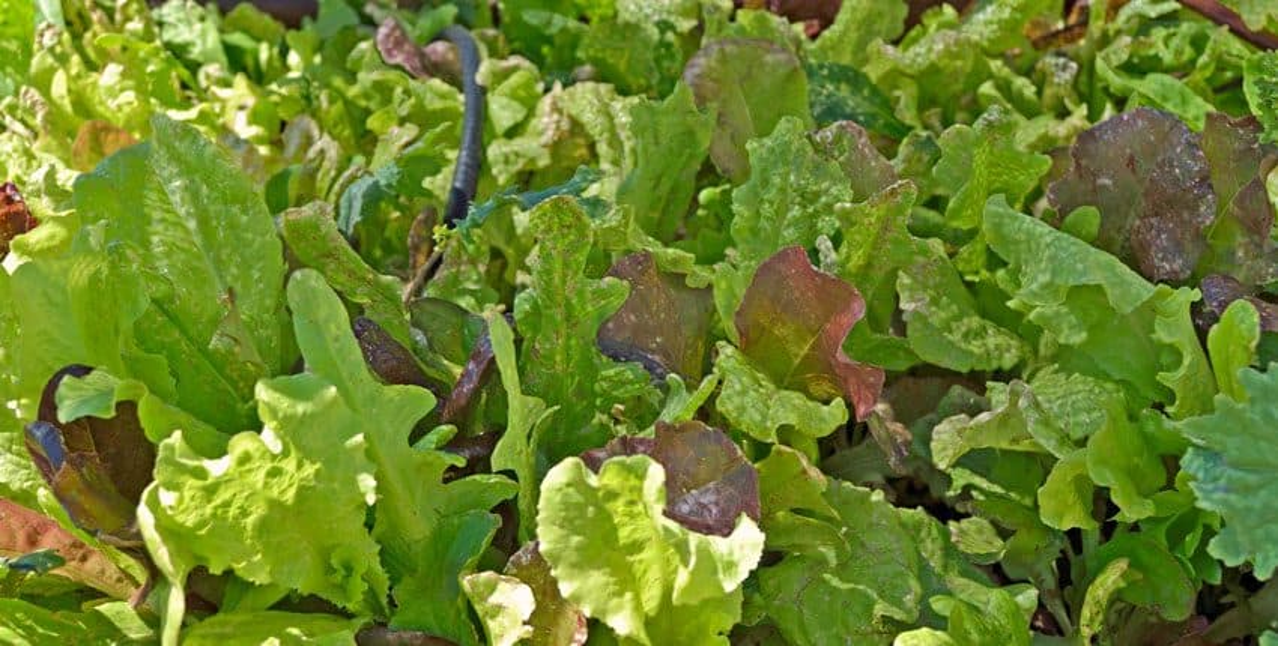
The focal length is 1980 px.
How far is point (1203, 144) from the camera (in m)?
0.96
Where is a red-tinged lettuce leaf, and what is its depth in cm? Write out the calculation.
Position in the image: (695, 473)
Endpoints: (618, 437), (758, 507)
Apparent size = sqrt((758 - 618)**2 + (507 - 437)**2) = 157 px
Physical size ~ 6.4 cm
Distance = focal length * physical size / apparent size = 1980 * 6.4 / 157 = 80.7 cm
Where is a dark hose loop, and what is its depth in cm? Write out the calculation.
Position in the image: (468, 126)
Endpoints: (463, 217), (468, 32)
Apparent size = sqrt((468 - 463)**2 + (217 - 32)**2) = 185 px
Physical size ~ 10.3 cm
Distance = focal length * physical size / apparent size = 1980 * 10.3 / 185 = 110.2 cm
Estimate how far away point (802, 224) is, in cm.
93.5
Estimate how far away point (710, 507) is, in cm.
80.7
